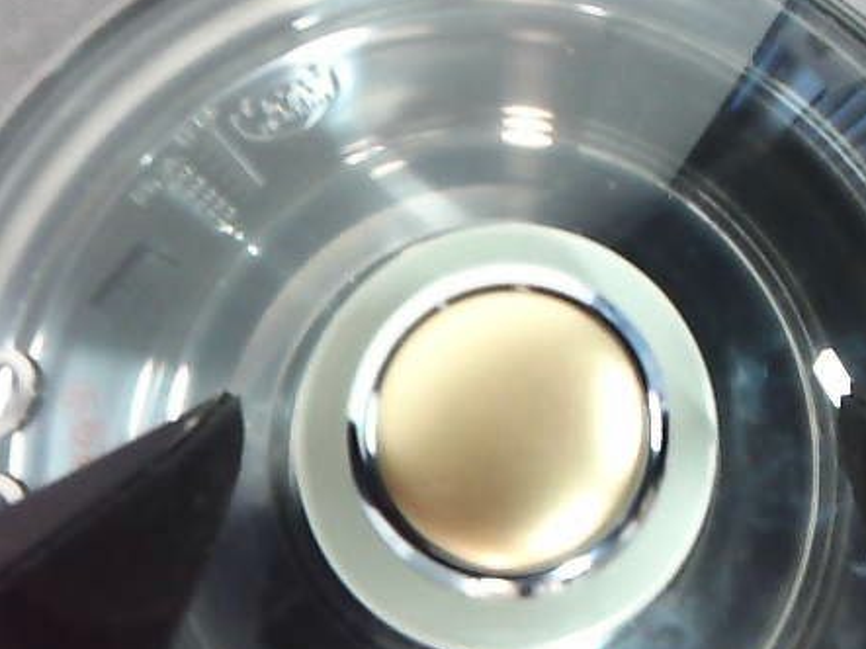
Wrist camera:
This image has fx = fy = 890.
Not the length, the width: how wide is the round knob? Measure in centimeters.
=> 4.0 cm
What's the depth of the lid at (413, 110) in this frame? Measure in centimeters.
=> 23.3 cm
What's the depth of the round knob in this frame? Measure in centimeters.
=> 12.8 cm
